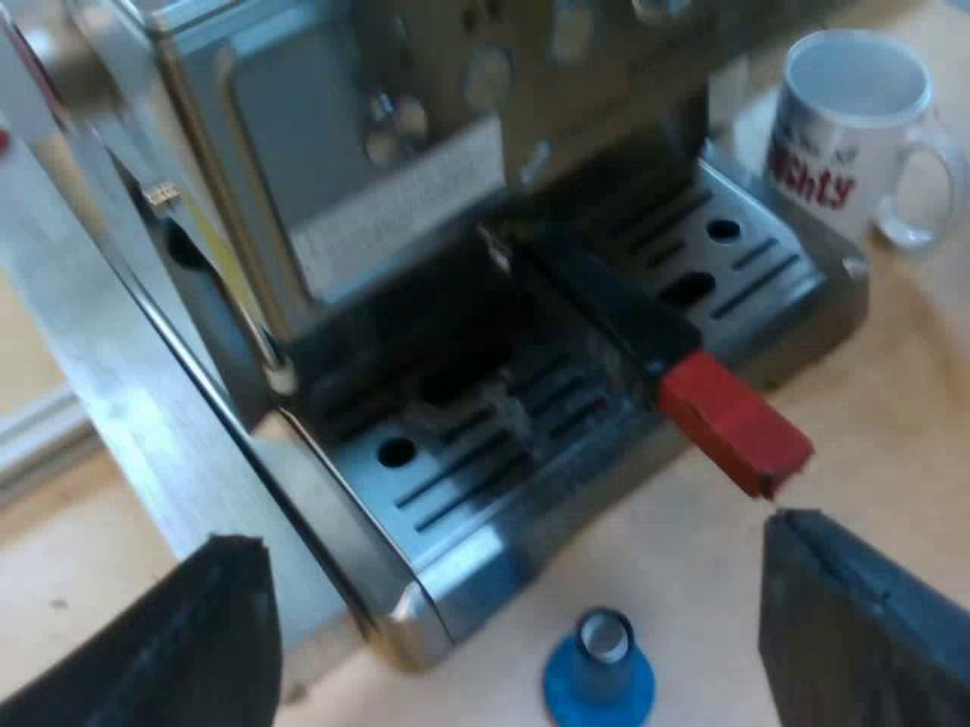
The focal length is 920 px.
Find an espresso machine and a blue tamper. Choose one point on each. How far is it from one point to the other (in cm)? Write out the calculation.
Espresso machine: at (379, 167), depth ≈ 24.2 cm
Blue tamper: at (599, 682), depth ≈ 37.8 cm
Difference across the image ≈ 19.3 cm
Depth difference = 37.8 - 24.2 = 13.6 cm
Distance = sqrt(difference across the image^2 + depth difference^2) = sqrt(19.3^2 + 13.6^2) = 23.6 cm
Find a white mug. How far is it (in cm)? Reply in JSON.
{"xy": [849, 123], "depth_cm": 49.8}
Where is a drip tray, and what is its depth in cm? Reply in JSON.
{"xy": [440, 485], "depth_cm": 42.5}
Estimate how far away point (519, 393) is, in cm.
45.3
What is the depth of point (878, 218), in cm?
55.4
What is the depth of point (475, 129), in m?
0.256
